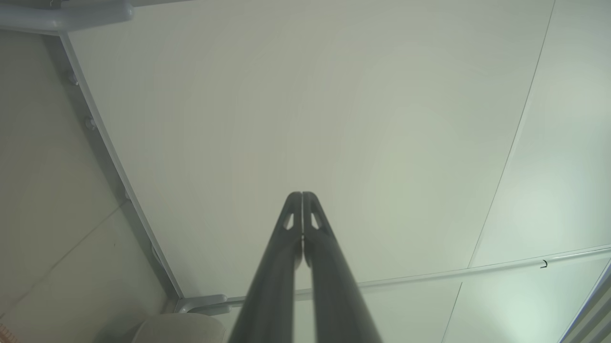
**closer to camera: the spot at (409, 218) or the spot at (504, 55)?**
The spot at (504, 55) is nearer.

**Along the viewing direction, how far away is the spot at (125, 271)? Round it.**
72 centimetres, roughly.

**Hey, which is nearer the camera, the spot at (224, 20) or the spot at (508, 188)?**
Going with the spot at (224, 20).

